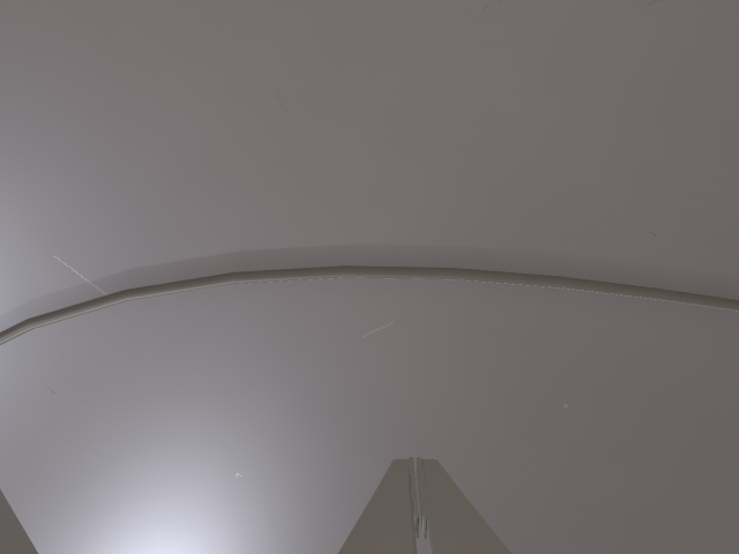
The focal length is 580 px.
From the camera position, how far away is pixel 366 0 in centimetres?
14.8

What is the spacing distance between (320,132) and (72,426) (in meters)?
0.136

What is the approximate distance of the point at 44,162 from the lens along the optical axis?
0.539 ft

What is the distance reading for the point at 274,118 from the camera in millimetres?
160

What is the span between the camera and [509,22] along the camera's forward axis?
0.151 m

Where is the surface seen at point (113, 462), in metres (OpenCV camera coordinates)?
(-0.093, 0.067, 0.212)

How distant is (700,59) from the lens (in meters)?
0.155

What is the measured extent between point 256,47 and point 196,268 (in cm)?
6.7

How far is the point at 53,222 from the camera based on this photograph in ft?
0.564

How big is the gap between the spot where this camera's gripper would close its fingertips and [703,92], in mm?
127

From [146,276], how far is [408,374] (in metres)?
0.090

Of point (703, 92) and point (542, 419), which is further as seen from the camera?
point (542, 419)

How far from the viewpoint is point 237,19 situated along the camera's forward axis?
0.149 m

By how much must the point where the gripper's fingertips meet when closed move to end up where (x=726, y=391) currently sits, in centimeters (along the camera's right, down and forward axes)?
(11.5, -0.3, 7.1)

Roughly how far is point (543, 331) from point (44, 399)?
0.170 metres

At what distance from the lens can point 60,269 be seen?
0.586ft

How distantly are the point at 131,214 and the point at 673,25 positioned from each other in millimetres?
158

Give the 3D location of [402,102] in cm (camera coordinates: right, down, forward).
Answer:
(0.9, -4.8, 15.9)

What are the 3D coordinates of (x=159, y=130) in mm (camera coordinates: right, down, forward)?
(-58, -40, 161)

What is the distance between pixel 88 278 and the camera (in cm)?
18.0

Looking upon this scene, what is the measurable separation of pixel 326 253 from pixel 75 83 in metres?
0.082
